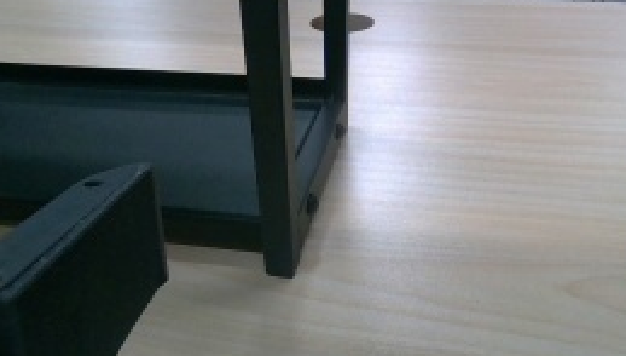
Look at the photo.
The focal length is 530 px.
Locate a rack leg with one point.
(269, 73)
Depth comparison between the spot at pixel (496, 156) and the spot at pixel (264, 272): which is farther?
The spot at pixel (496, 156)
